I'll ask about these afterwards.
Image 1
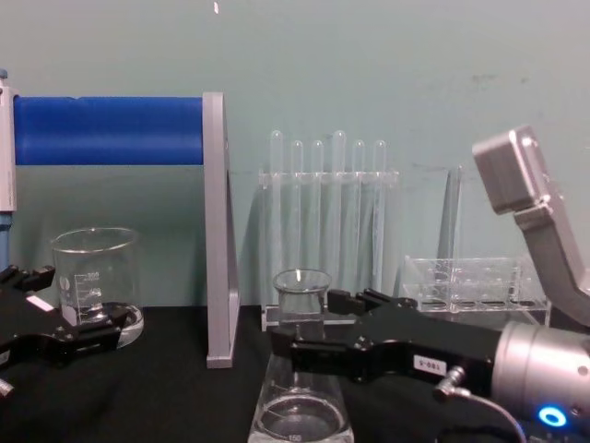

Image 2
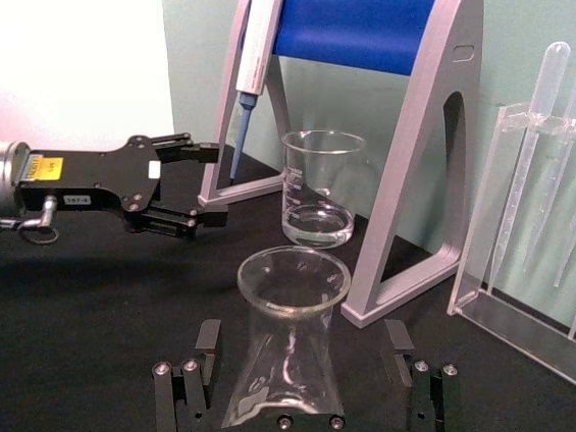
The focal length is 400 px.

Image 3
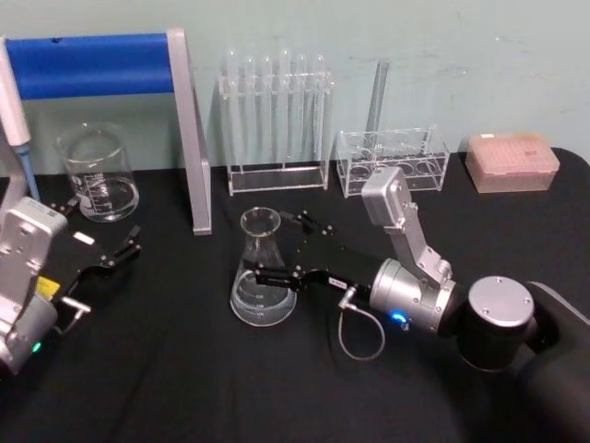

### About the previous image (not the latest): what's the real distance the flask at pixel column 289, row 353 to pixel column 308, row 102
They're about 46.8 centimetres apart.

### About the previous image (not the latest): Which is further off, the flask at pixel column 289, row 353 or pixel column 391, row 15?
My answer is pixel column 391, row 15.

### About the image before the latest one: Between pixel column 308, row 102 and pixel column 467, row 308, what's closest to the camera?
The nearer one is pixel column 467, row 308.

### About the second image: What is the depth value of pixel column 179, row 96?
I'd estimate 94.1 centimetres.

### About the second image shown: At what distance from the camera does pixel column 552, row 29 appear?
30.8 centimetres or so.

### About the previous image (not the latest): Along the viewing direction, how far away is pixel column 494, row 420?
That's 26.9 centimetres.

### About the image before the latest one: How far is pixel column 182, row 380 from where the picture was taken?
Depth: 13.6 centimetres.

